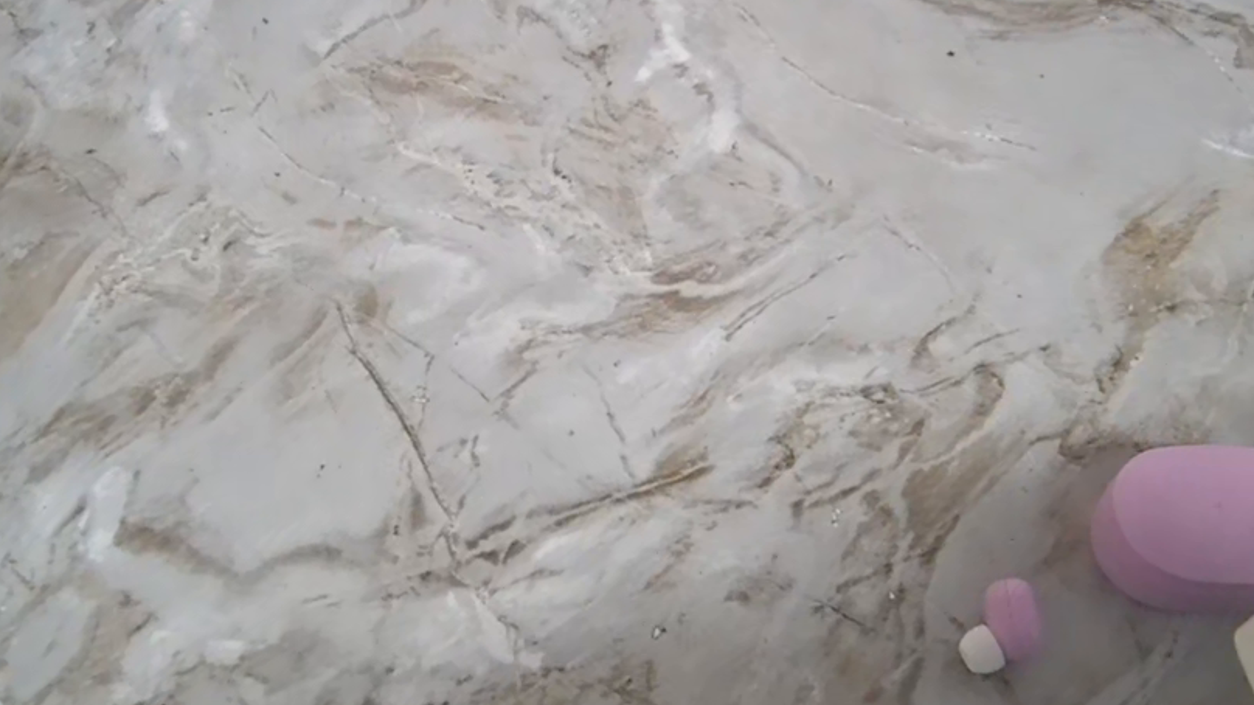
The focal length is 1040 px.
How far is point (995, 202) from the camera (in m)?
0.37
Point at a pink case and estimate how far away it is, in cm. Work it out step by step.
Pixel: (1212, 520)
Edges: (1214, 446), (1214, 611)
Apparent size = 611 − 446 = 165 px
True size ≈ 4.4 cm
Depth = focal length × true size / apparent size = 1040 × 4.4 / 165 = 27.7 cm
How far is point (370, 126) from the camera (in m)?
0.40
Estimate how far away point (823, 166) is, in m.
0.38
